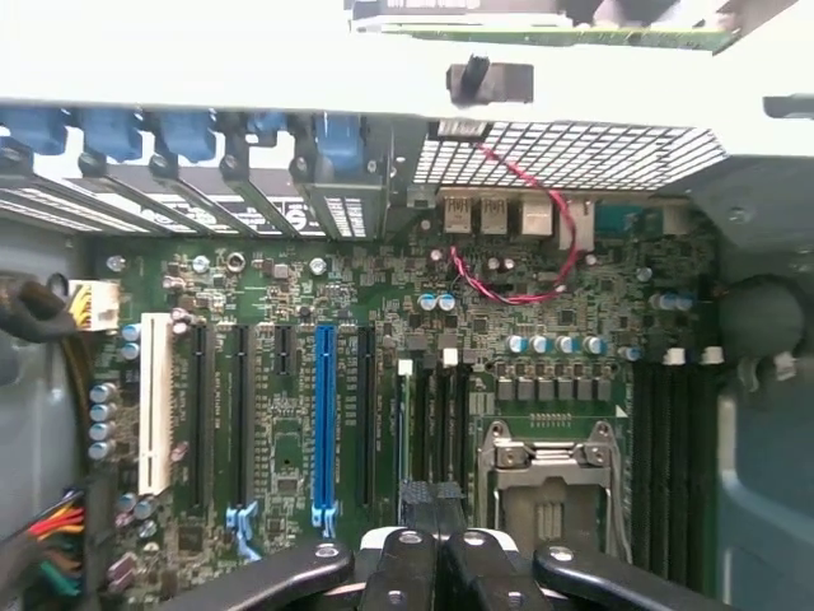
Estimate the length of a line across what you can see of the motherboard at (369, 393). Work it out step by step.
True size ≈ 28.9 cm
Edges: (96, 422), (670, 362)
Size in the image = sqrt((670 - 96)^2 + (422 - 362)^2) = 577 px
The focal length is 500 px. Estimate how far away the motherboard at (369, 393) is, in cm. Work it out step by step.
Distance = focal length * true size / size in the image = 500 * 28.9 / 577 = 25.0 cm
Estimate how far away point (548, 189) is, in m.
0.226
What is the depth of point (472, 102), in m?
0.110
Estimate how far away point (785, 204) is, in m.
0.178
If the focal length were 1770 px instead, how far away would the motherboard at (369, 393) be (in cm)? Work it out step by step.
Distance = focal length * true size / size in the image = 1770 * 28.9 / 577 = 88.7 cm
